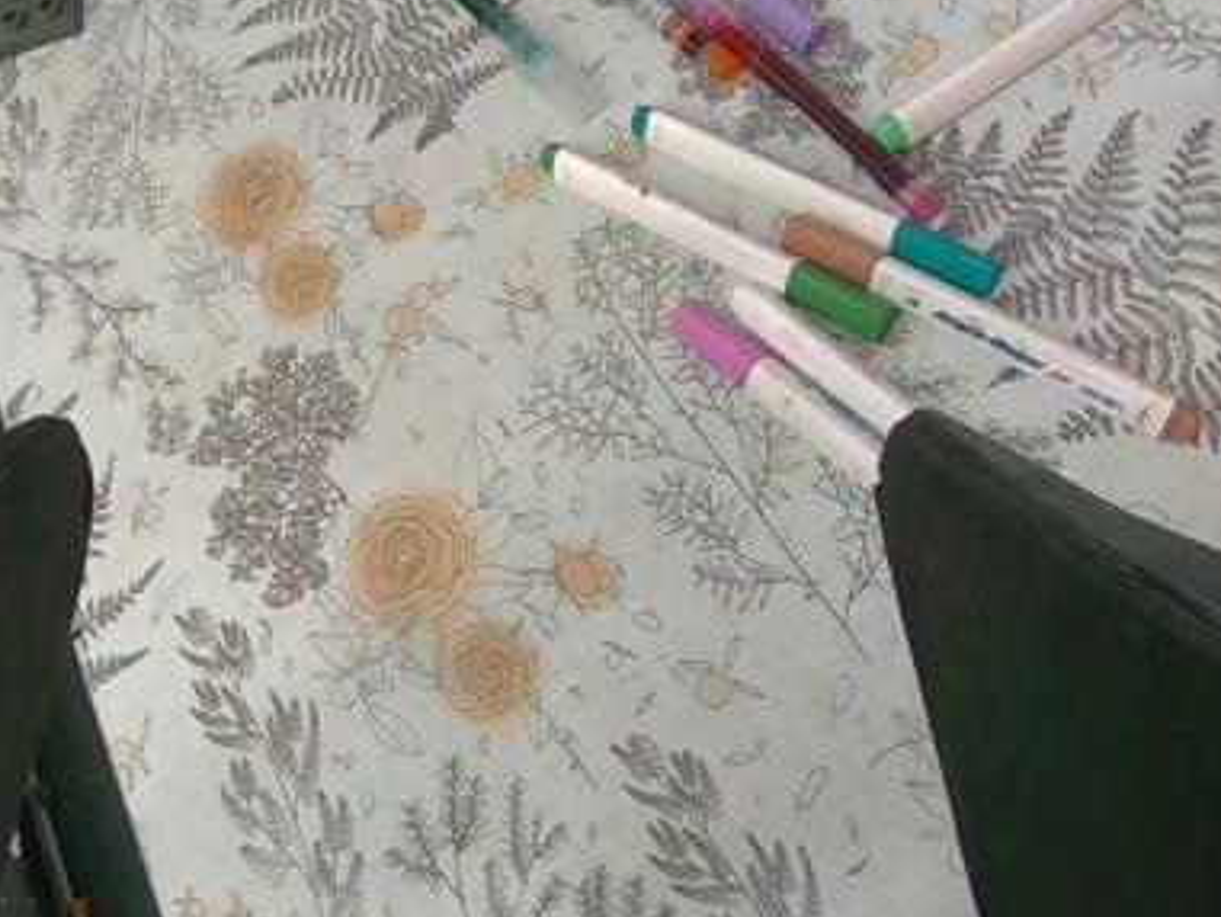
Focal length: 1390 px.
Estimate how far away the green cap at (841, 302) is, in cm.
39.4
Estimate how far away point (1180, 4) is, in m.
0.415
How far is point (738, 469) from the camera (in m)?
0.395
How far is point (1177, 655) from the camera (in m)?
0.084
